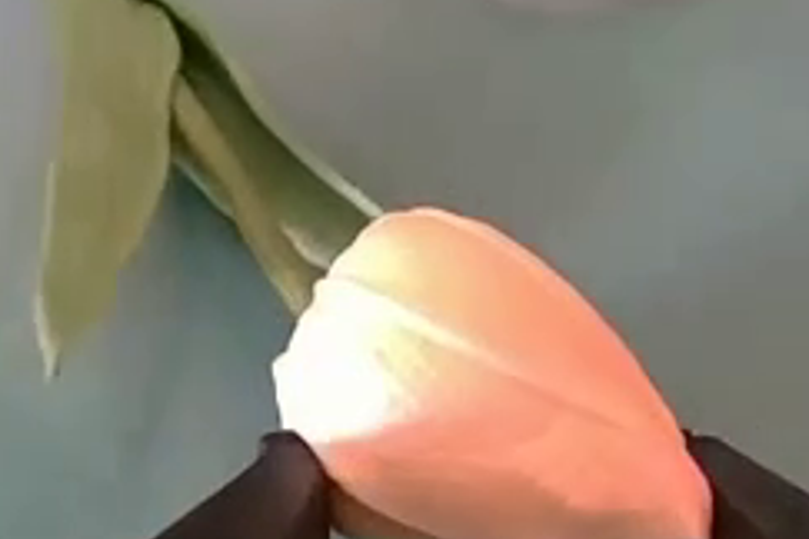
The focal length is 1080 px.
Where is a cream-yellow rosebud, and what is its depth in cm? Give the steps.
Position in the image: (474, 410)
Opposite edges: (290, 339), (696, 467)
Size in pixels = √((696 − 290)² + (467 − 339)²) = 426 px
True size ≈ 3.9 cm
Distance = focal length × true size / size in pixels = 1080 × 3.9 / 426 = 9.9 cm
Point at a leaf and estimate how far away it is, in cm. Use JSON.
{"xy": [121, 48], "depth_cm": 15.6}
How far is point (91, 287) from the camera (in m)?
0.138
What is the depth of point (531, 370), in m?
0.094
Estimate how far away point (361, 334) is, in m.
0.099
